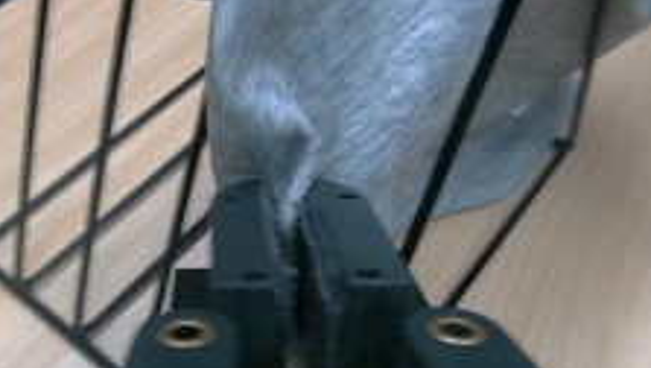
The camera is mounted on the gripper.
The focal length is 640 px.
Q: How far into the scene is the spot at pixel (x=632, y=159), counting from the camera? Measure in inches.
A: It's about 11 inches away.
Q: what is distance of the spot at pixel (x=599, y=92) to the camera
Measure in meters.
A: Approximately 0.31 meters.
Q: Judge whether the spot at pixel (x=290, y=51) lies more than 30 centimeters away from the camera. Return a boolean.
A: False
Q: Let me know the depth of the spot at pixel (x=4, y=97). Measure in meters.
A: About 0.30 meters from the camera.
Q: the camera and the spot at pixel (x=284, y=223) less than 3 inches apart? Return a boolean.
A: False
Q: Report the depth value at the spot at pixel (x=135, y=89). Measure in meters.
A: I'd estimate 0.30 meters.
